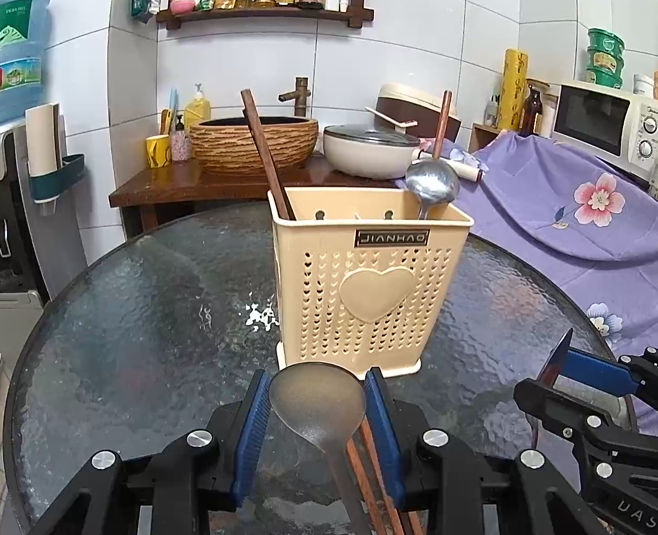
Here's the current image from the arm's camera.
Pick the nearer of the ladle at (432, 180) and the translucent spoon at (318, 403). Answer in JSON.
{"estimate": "translucent spoon"}

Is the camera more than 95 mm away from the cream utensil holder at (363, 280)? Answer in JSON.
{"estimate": true}

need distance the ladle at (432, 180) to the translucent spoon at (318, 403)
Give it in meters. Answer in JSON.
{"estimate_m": 0.206}

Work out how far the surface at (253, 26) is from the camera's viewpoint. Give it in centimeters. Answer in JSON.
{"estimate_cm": 95.0}

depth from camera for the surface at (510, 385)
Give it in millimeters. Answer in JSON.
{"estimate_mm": 288}

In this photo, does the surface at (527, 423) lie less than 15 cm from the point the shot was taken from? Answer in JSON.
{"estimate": false}

